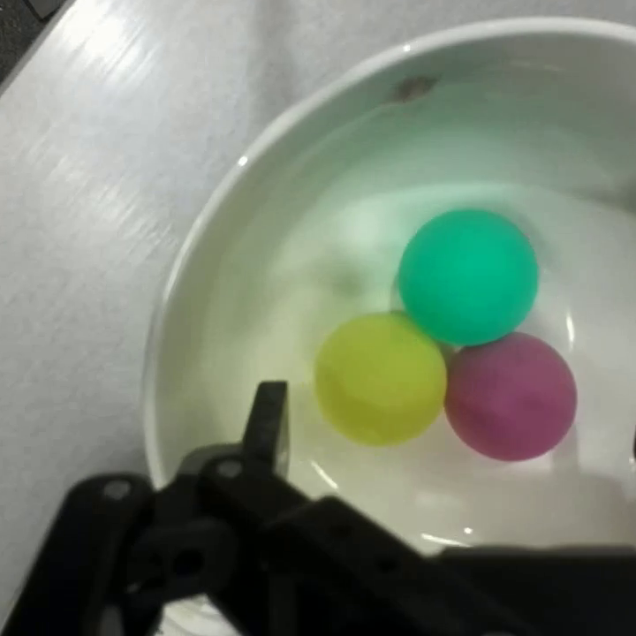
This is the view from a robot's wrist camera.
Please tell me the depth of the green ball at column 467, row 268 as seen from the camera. 6.5 inches
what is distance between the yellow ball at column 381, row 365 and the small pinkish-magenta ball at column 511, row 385 1.4 inches
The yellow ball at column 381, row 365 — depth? 7.1 inches
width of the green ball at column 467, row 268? 1.4 inches
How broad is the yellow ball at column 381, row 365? 1.5 inches
